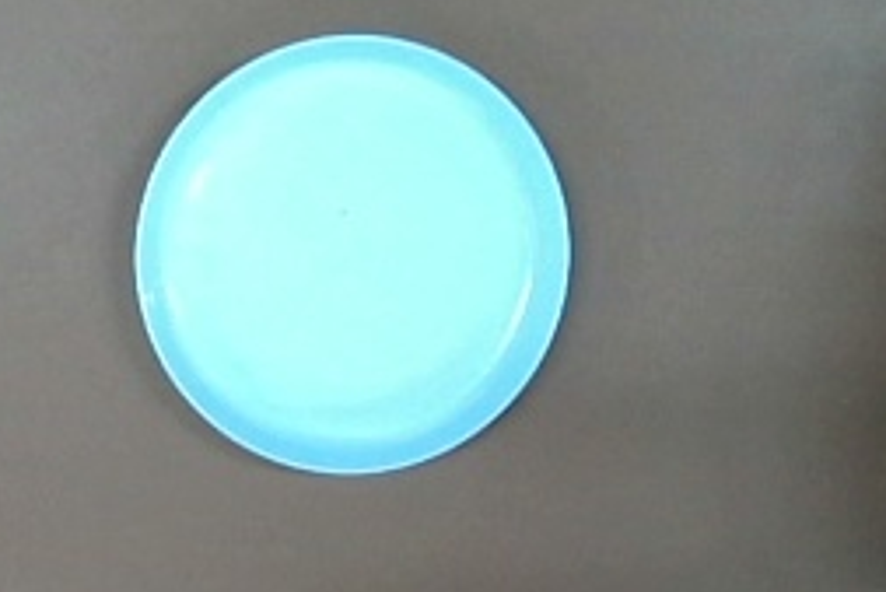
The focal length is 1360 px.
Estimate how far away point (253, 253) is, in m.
0.595
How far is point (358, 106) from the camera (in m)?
0.580
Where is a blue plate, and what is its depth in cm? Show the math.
Pixel: (351, 222)
Edge pixels: (353, 36), (353, 471)
Size in pixels = 471 − 36 = 435 px
Real size ≈ 18.5 cm
Depth = focal length × real size ÷ size in pixels = 1360 × 18.5 ÷ 435 = 57.8 cm
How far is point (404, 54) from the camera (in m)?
0.568
